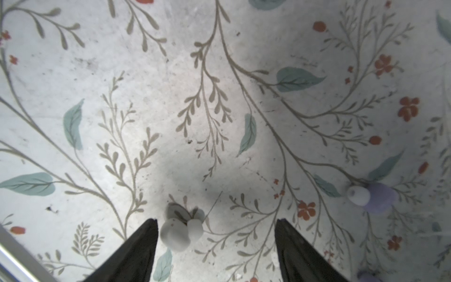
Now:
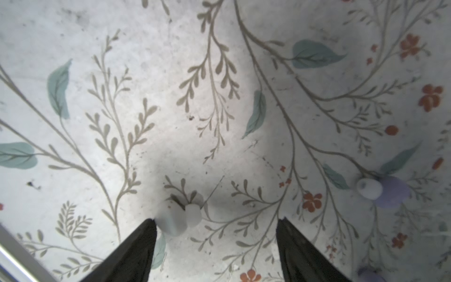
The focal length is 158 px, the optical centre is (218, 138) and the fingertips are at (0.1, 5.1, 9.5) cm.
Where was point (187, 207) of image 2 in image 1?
[189, 222]
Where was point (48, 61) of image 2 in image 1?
[64, 102]
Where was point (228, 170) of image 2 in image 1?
[225, 185]
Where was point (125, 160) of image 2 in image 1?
[132, 183]
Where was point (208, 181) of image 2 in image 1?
[208, 196]
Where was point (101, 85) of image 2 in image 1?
[109, 119]
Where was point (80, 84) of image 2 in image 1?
[91, 120]
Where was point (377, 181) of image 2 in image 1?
[365, 188]
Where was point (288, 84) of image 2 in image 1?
[275, 106]
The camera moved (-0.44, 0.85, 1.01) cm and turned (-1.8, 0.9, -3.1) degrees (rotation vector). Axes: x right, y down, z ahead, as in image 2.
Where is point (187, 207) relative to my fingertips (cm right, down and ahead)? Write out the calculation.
Same point in image 1: (189, 222)
Lens distortion: small
Corrected for the turn = (189, 222) rotated by (1.8, -0.9, 3.1) degrees = (183, 214)
Parallax in y = 214 - 207 = 7 px, too small to triangulate
Estimated depth: about 10.1 cm
Right of the camera: about -2.0 cm
Down from the camera: about 4.1 cm
From the fingertips = (right, down, depth) - fingertips = (-2.0, 4.1, 10.1) - (0.1, 5.1, 9.5) = (-2.1, -1.0, 0.6) cm
Between the fingers? maybe
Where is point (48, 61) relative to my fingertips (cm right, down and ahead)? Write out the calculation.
Same point in image 1: (64, 102)
Lens distortion: small, but non-square pixels can throw off triangulation
Estimated depth: about 7.7 cm
Right of the camera: about -8.3 cm
Down from the camera: about -3.5 cm
From the fingertips = (right, down, depth) - fingertips = (-8.3, -3.5, 7.7) - (0.1, 5.1, 9.5) = (-8.4, -8.6, -1.8) cm
Between the fingers? no
